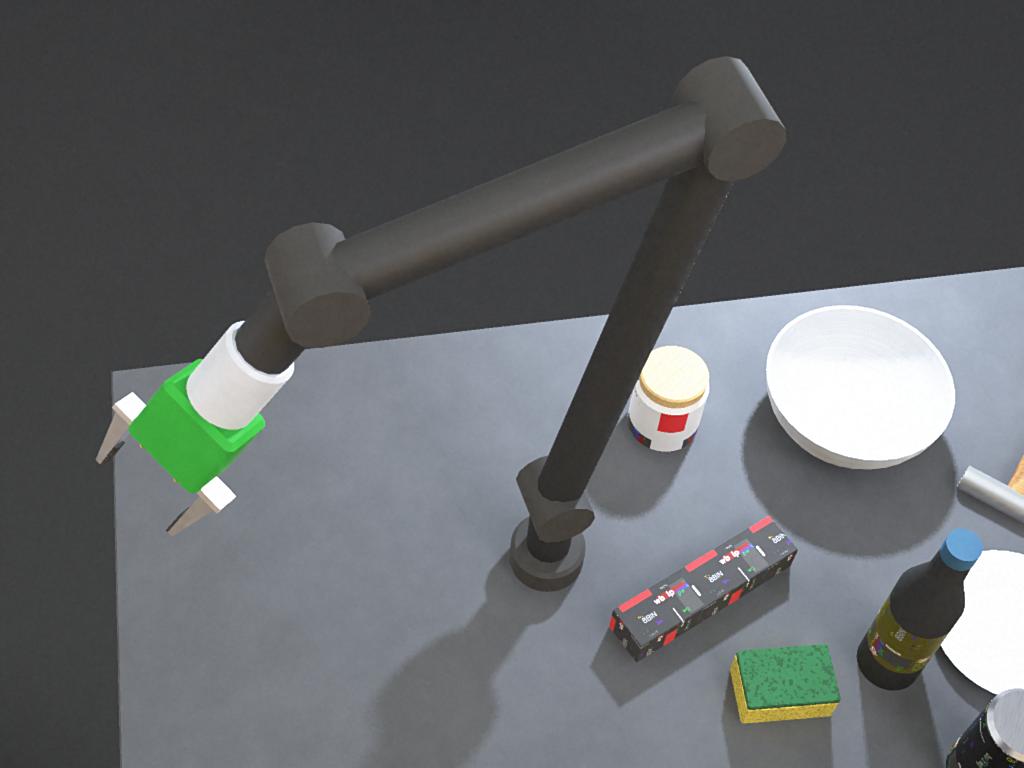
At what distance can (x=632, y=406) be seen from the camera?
4.679ft

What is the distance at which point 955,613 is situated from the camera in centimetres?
119.0

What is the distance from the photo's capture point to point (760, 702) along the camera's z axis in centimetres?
125.3

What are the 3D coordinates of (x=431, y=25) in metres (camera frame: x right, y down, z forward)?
(-0.179, -0.799, 3.109)

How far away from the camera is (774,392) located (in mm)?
1454

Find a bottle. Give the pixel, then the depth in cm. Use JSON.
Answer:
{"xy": [918, 614], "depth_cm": 119.3}

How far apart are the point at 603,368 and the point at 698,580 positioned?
31.8 cm

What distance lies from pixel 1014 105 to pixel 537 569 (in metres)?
2.183

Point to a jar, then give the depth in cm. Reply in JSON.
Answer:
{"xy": [668, 399], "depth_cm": 137.1}

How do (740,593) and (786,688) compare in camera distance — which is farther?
(740,593)

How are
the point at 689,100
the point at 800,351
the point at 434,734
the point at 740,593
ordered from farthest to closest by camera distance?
the point at 800,351 → the point at 740,593 → the point at 434,734 → the point at 689,100

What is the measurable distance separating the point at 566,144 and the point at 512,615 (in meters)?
1.747

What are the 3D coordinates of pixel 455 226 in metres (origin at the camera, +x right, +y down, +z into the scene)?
(-0.036, -0.100, 0.888)

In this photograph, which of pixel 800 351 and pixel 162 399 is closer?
pixel 162 399

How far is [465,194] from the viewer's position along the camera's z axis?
89.8 cm

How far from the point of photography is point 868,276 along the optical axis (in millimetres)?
2752

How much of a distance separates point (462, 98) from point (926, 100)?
1.014 meters

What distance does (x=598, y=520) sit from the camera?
1397mm

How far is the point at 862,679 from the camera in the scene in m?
1.312
